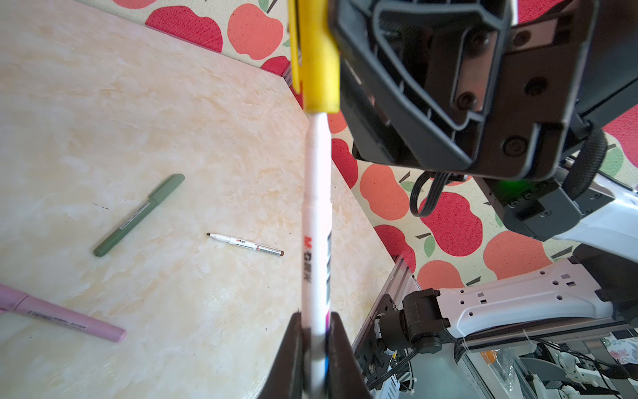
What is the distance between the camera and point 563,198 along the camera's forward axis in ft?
0.544

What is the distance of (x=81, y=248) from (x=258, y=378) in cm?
24.1

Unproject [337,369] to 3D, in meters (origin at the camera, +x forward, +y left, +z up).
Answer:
(0.064, -0.007, -0.047)

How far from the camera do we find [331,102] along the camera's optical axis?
0.223 feet

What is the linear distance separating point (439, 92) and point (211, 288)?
1.040 ft

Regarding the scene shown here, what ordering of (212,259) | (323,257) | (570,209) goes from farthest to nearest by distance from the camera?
(212,259)
(570,209)
(323,257)

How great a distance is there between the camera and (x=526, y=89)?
90 mm

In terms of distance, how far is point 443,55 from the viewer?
94 mm

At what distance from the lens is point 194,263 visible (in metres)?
0.297

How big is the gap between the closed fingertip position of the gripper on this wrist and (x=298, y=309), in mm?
306

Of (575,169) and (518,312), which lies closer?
(575,169)

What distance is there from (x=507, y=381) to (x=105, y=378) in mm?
1020

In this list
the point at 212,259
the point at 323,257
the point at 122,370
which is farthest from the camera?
the point at 212,259

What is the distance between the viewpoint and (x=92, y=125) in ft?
0.965

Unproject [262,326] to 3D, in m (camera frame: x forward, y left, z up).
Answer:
(0.317, 0.074, -0.174)

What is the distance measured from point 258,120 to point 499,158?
545 millimetres

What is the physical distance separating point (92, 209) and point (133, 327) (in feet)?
0.431

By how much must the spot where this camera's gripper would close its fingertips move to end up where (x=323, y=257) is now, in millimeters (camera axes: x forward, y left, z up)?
(-21, -4, 32)

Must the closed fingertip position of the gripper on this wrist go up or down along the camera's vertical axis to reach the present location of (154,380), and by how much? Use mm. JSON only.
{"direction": "down", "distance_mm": 119}

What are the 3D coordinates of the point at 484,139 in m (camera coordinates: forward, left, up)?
(0.095, -0.072, 0.022)

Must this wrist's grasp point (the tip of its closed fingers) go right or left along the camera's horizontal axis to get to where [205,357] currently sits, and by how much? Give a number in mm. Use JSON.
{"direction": "left", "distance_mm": 123}

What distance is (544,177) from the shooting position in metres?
0.093

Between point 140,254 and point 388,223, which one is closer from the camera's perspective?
point 140,254

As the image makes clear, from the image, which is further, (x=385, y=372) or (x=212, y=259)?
(x=385, y=372)

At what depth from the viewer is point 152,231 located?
28.1 cm

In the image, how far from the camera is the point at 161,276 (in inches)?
10.44

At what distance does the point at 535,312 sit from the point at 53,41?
0.770m
